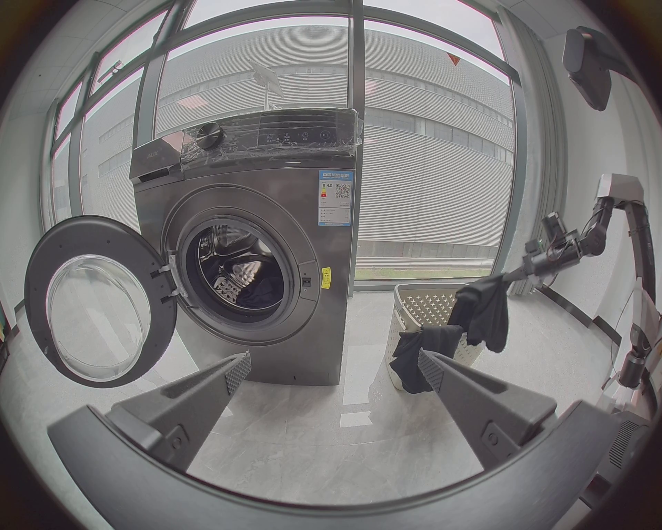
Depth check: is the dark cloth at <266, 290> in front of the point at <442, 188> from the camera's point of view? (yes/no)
yes
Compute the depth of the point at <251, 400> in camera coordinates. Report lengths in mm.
522 millimetres
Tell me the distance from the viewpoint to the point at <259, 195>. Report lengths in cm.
33.6 centimetres
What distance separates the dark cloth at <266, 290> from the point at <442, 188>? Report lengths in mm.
1250 millimetres
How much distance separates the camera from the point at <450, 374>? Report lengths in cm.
6.6 centimetres
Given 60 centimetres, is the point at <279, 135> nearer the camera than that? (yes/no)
yes
